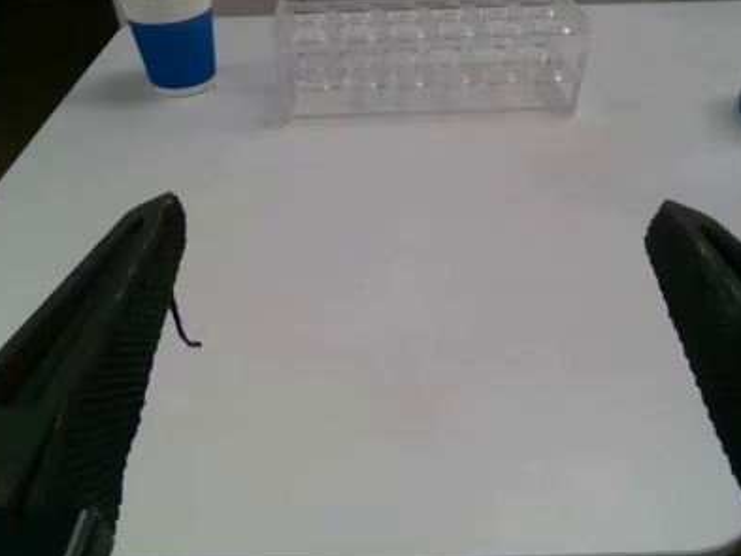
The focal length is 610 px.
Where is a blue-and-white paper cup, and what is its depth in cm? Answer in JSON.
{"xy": [170, 17], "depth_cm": 48.3}
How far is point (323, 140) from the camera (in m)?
0.468
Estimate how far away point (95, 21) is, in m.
2.778
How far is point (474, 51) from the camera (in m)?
0.469
